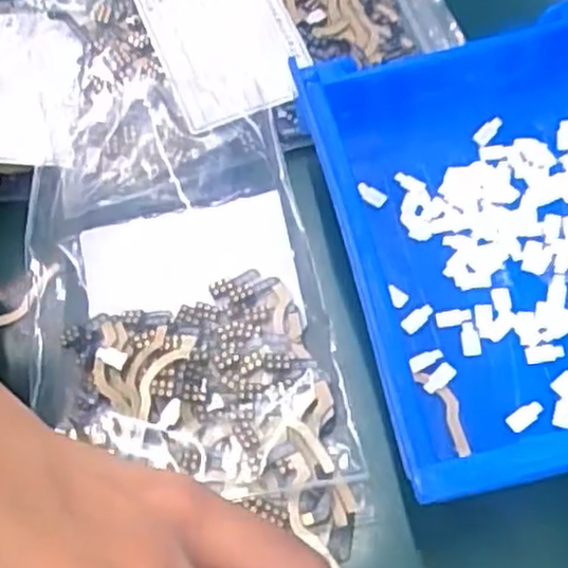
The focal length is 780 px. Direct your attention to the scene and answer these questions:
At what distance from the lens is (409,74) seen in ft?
0.818

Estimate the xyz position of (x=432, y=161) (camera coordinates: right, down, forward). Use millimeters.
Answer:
(50, -42, 266)

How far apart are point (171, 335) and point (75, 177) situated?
0.071 meters

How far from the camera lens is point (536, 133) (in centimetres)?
26.2

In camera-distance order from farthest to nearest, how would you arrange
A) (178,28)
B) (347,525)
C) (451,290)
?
(178,28)
(451,290)
(347,525)

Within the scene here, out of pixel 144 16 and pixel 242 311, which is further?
pixel 144 16

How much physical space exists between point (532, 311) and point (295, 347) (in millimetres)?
73

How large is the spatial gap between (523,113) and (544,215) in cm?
3.5

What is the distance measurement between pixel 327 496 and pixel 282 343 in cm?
4.8

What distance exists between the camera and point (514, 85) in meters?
0.254

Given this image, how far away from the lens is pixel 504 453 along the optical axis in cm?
22.7

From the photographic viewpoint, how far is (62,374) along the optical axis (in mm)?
248

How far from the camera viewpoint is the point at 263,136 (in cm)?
26.9

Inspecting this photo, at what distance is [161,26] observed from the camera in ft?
0.931

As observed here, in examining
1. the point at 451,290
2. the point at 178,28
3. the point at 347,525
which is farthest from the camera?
the point at 178,28

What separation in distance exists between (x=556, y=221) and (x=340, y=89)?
8.1cm

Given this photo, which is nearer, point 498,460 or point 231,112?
point 498,460

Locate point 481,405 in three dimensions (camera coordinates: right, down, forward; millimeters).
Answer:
(58, 35, 234)

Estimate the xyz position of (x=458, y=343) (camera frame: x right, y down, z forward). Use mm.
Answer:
(53, 18, 242)

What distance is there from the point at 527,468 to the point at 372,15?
17.2cm

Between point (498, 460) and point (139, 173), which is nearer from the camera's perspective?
point (498, 460)

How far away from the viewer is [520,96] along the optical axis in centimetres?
25.6

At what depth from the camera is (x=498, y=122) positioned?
0.263m
